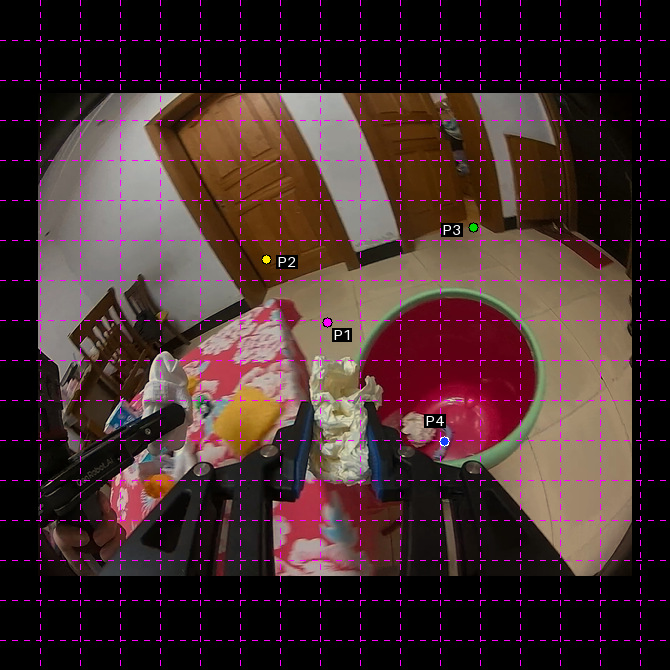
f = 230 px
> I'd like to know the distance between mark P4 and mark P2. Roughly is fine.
approx 194 centimeters
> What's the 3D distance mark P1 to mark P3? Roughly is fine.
It's about 158 centimeters.
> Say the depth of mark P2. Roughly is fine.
Roughly 183 centimeters from the viewpoint.
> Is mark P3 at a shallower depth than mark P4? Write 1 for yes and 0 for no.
0
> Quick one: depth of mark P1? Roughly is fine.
134 centimeters.
